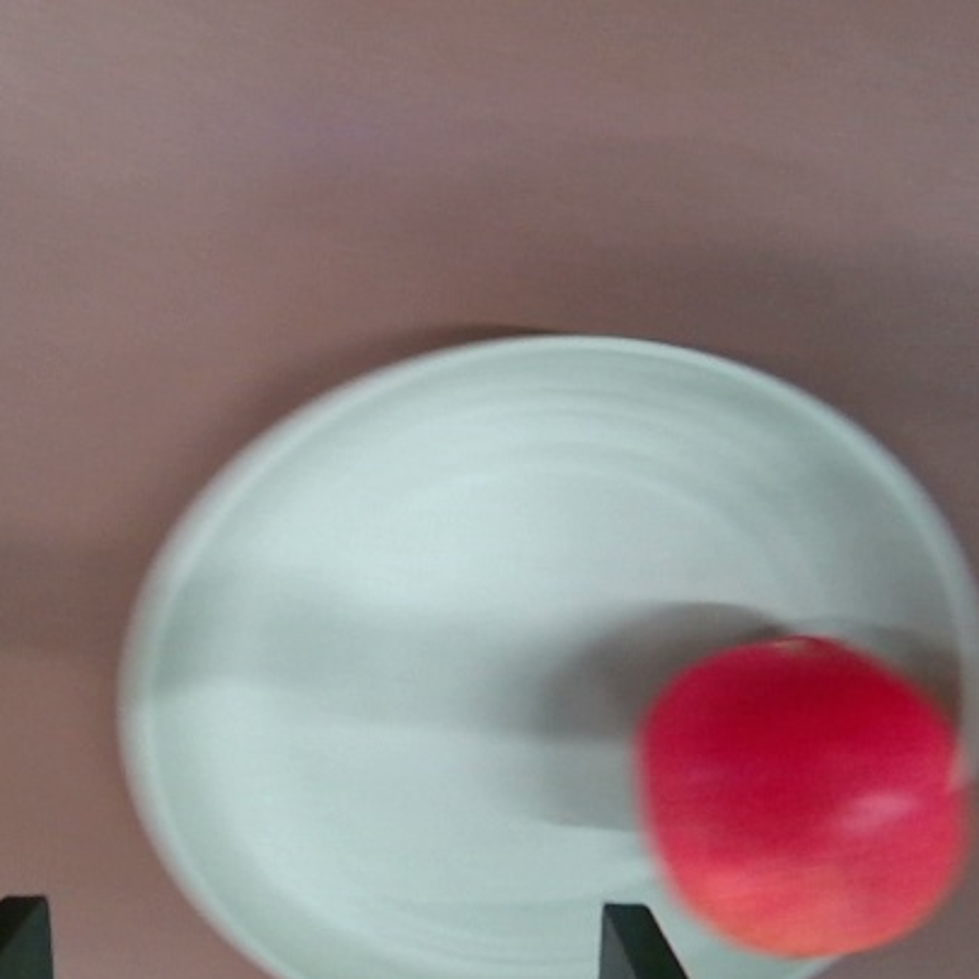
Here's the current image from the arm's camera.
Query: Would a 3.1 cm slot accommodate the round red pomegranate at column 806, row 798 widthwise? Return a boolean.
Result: False
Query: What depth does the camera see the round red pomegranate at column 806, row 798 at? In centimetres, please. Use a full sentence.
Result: Seen from the camera, the round red pomegranate at column 806, row 798 lies at a depth of 20.4 cm.
